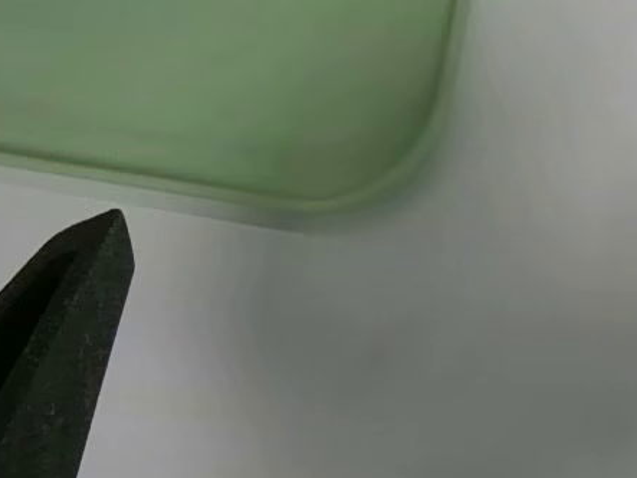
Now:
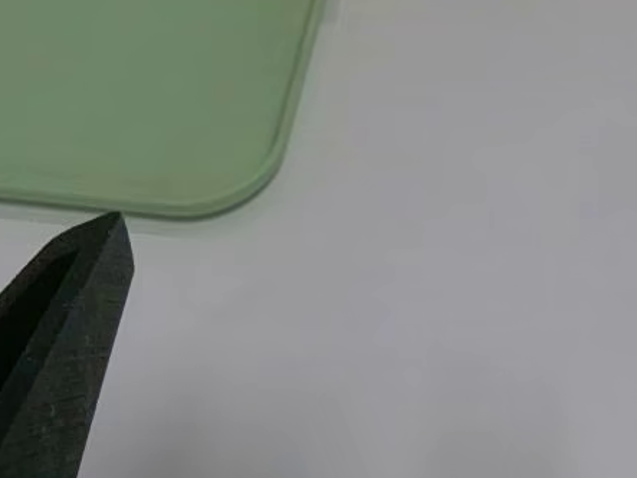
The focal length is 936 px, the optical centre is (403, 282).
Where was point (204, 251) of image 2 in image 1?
[346, 252]
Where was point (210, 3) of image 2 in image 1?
out of view
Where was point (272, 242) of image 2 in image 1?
[434, 242]
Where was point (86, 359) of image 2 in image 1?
on the gripper
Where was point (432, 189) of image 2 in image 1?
out of view
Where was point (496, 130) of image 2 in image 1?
out of view
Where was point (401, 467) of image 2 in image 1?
out of view
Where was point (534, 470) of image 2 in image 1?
out of view
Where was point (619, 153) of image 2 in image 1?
out of view
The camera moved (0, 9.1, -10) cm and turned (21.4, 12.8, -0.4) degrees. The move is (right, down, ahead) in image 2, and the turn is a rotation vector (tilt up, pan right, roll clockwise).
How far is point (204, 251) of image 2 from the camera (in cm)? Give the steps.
In image 1: (346, 252)
Lens distortion: small
Without the rotation = (346, 252) rotated by (-21.4, -12.8, 0.4) degrees = (115, 621)
Disparity in y = 621 - 251 = 370 px
Pixels from centre = 621 - 282 = 339 px
Depth = (focal length * move down - pixels from centre * move ahead) / disparity = (936 * 9.1 - 339 * (-10)) / 370 = (8517.6 - (-3390)) / 370 = 11907.6 / 370 = 32.2 cm
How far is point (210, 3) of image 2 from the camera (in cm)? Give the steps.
In image 1: out of view, so can't triangulate
Estimated depth ≈ 38.2 cm
